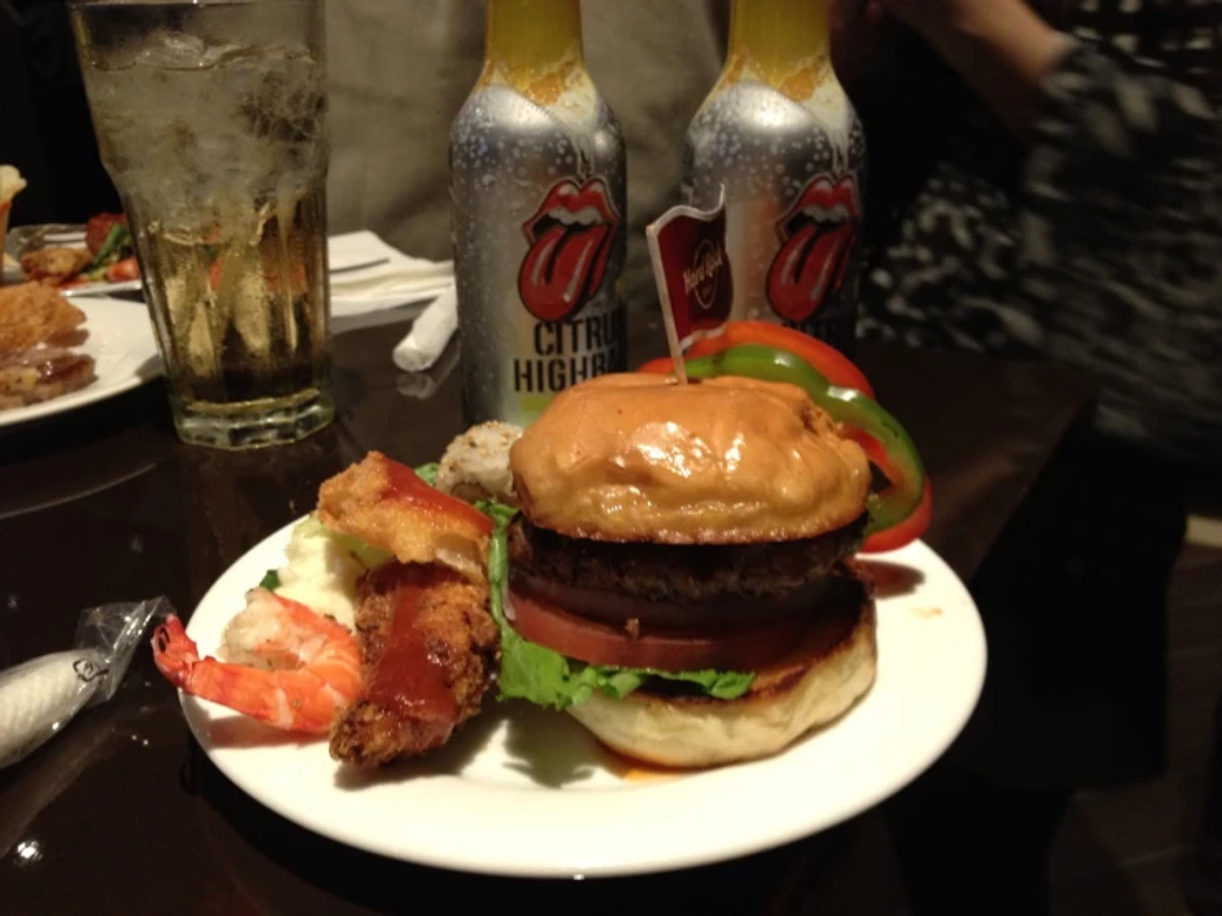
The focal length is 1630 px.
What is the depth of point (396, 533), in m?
0.478
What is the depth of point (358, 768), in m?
0.427
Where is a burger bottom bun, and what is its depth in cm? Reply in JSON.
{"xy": [754, 711], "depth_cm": 43.7}
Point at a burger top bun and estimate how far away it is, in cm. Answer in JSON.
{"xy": [688, 463], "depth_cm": 44.2}
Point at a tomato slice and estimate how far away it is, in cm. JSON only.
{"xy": [652, 645], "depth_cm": 45.0}
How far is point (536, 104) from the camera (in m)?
0.587
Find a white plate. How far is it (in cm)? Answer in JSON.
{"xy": [594, 791], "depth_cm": 43.2}
